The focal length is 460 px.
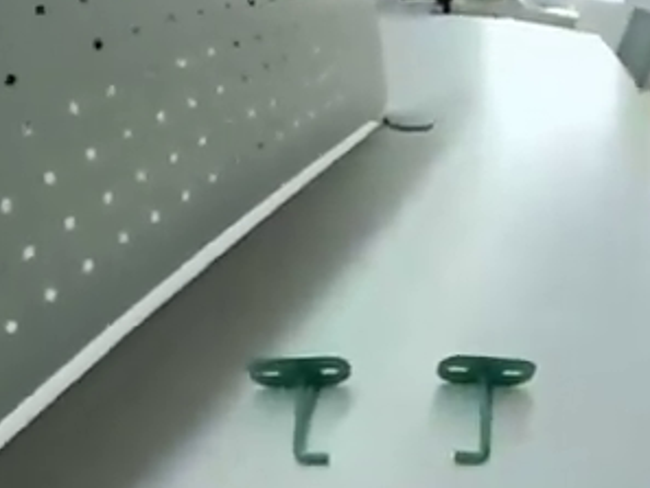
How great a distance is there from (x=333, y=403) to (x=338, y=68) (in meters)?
0.31

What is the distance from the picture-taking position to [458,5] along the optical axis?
294.0 cm

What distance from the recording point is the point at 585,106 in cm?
58.2

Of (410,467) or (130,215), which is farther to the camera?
(130,215)

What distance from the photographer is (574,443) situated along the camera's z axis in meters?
0.17

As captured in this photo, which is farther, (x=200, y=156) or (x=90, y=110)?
(x=200, y=156)

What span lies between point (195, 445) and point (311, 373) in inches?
2.32

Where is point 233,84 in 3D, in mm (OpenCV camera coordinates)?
(-55, -106, 288)

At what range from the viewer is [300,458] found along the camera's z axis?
17.0 centimetres

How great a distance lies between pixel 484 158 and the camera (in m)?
0.41

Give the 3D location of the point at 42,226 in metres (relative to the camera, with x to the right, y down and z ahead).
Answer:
(-0.128, -0.013, 0.187)

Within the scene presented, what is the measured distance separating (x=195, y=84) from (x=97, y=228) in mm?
105

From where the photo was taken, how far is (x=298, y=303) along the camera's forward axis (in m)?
0.25

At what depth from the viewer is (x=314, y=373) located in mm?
193

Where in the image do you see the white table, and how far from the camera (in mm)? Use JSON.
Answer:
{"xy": [565, 237], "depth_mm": 296}

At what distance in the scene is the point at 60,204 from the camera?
7.65 inches

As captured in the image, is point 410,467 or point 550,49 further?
point 550,49

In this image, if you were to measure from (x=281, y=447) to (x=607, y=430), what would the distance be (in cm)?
14.8
